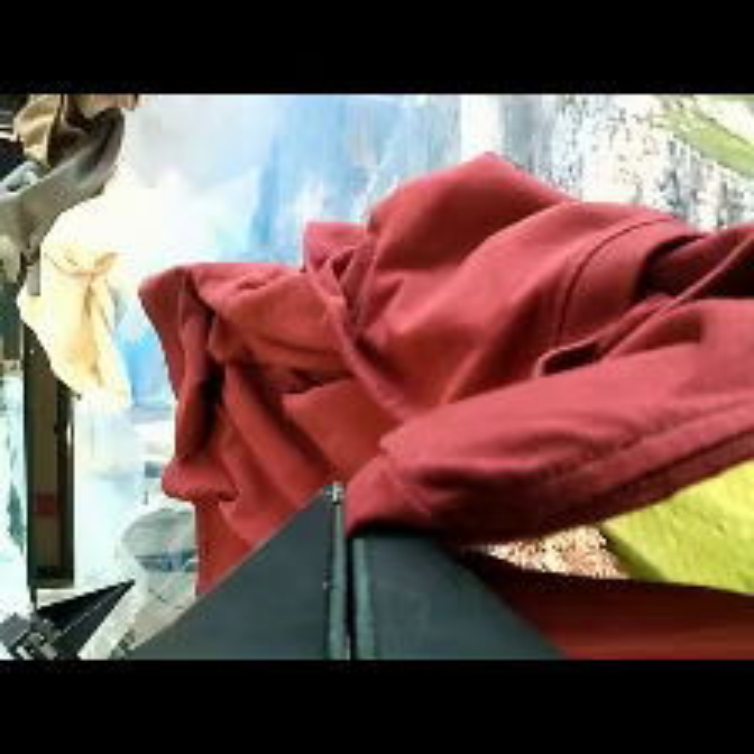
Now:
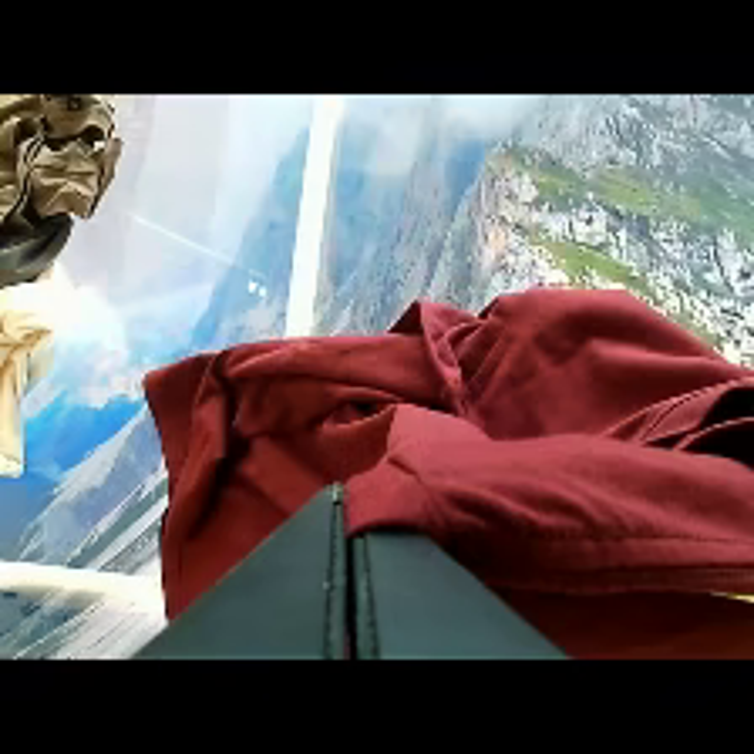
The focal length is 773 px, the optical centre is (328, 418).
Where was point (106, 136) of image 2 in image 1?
out of view
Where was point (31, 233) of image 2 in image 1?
[85, 140]
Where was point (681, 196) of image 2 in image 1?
out of view
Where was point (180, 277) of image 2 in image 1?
[225, 167]
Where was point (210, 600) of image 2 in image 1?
on the gripper
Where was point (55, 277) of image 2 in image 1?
[120, 184]
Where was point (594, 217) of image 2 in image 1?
out of view
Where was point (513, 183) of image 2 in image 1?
out of view
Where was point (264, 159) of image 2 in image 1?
out of view
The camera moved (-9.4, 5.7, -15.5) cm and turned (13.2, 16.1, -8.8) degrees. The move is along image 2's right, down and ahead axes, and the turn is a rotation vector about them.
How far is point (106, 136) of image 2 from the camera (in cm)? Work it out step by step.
Match in image 1: out of view, so can't triangulate
Estimated depth: about 92.8 cm
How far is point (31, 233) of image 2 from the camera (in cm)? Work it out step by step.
Match in image 1: (85, 140)
Lens distortion: small
Without the rotation = (85, 140) rotated by (-13.2, -16.1, 8.8) degrees = (-121, 254)
Shift in x = -121 - 31 = -152 px
Pixels from centre = -121 - 328 = -449 px
Depth = (focal length * move right - pixels from centre * move ahead) / shift = (773 * (-9.4) - (-449) * (-15.5)) / (-152) = (-7266.2 - 6959.5) / (-152) = -14225.7 / (-152) = 93.6 cm
